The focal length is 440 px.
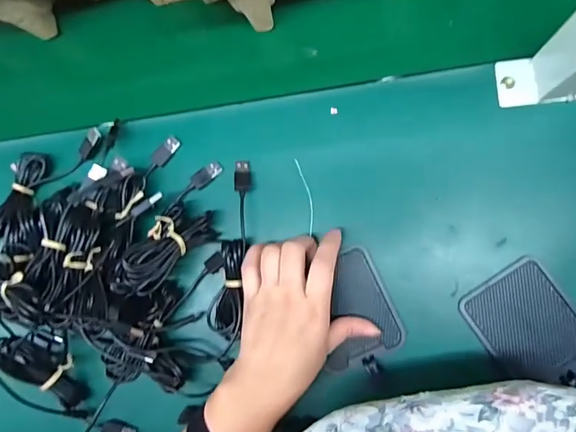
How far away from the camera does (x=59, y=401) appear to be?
411 millimetres

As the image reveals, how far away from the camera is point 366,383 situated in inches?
15.17

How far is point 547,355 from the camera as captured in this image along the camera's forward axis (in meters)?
0.357

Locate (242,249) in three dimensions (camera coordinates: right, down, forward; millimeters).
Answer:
(-40, 29, 390)

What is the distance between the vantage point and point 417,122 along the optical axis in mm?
459

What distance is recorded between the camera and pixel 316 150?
450 mm

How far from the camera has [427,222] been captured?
0.471m

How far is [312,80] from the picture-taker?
0.466 m

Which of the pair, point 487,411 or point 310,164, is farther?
point 310,164

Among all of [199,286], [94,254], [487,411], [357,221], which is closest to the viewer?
[487,411]

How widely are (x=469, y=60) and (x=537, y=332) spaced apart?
26.5 centimetres

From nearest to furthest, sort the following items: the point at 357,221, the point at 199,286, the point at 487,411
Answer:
1. the point at 487,411
2. the point at 199,286
3. the point at 357,221

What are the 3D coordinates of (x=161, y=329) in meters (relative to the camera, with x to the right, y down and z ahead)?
(-0.113, 0.101, 0.396)

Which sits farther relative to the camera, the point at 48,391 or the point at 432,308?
the point at 432,308

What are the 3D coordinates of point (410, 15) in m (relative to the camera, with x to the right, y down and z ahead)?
(0.120, -0.197, 0.425)

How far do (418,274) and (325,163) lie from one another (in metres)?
0.156

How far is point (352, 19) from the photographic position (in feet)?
1.420

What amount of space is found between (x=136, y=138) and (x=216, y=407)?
25.7 cm

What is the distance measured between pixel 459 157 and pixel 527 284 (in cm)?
15.4

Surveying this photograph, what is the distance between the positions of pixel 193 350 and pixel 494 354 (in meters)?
0.265

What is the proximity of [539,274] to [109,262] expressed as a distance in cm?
36.6

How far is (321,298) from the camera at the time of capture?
0.339 metres
